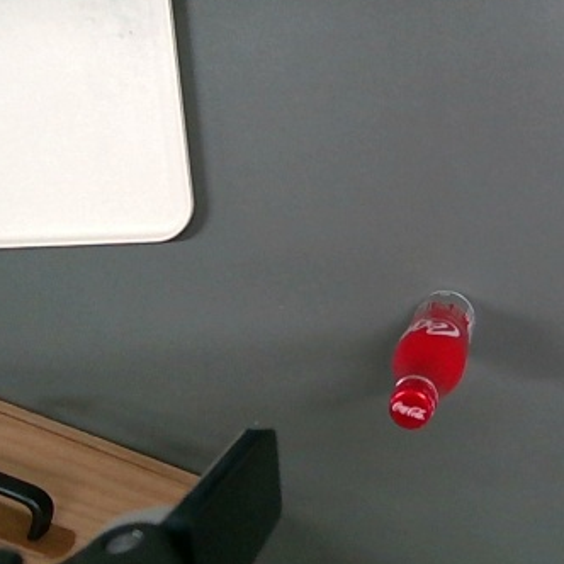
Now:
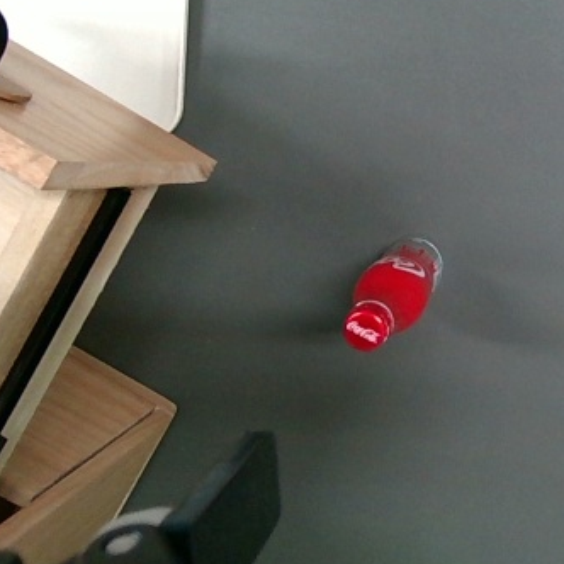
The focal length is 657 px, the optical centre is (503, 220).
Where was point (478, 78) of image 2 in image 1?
[479, 123]
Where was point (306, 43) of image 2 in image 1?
[303, 116]
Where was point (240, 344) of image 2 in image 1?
[287, 421]
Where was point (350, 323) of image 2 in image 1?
[395, 404]
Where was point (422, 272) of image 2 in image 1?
[456, 331]
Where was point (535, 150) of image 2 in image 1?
[548, 184]
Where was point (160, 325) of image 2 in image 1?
[206, 415]
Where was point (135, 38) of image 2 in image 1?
[135, 139]
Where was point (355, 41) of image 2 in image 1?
[352, 107]
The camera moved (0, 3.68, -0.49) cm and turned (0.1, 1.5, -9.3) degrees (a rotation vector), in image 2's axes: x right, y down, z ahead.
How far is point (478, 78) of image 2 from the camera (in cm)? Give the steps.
Match in image 1: (479, 123)
Lens distortion: small
Corrected for the turn = (479, 123) rotated by (-0.1, -1.5, 9.3) degrees = (478, 120)
Disparity in y = 120 - 78 = 42 px
Pixels from centre = 120 - 220 = -100 px
Depth = (focal length × move down - pixels from centre × move ahead) / disparity = (657 × 3.68 - (-100) × (-0.49)) / 42 = (2417.76 - 49) / 42 = 2368.76 / 42 = 56.4 cm
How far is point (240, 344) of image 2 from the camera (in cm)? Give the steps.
Match in image 1: (287, 421)
Lens distortion: small
Corrected for the turn = (287, 421) rotated by (-0.1, -1.5, 9.3) degrees = (238, 385)
Disparity in y = 385 - 344 = 41 px
Pixels from centre = 385 - 220 = 165 px
Depth = (focal length × move down - pixels from centre × move ahead) / disparity = (657 × 3.68 - 165 × (-0.49)) / 41 = (2417.76 - (-80.85)) / 41 = 2498.61 / 41 = 60.9 cm
